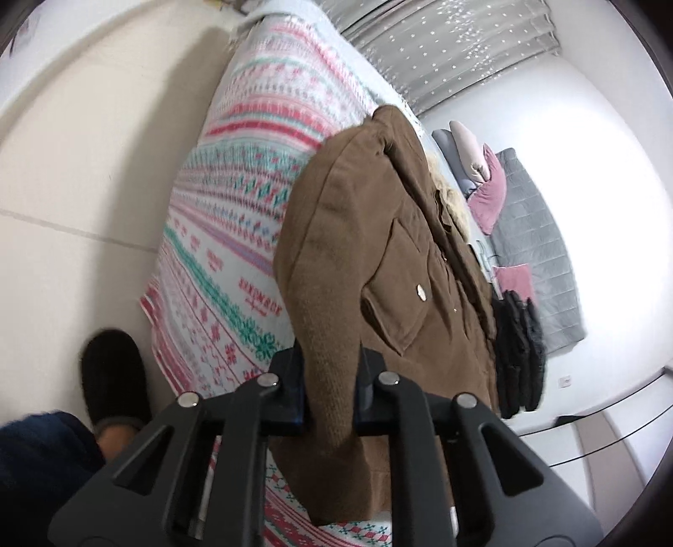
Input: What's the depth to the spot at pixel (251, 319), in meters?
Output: 0.156 meters
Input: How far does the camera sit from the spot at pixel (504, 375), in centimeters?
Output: 46.4 centimeters
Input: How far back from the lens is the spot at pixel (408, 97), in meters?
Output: 2.162 meters
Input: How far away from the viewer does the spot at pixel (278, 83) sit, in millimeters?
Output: 243 millimeters
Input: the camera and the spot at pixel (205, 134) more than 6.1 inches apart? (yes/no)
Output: yes
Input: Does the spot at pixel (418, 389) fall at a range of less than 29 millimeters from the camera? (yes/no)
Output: no
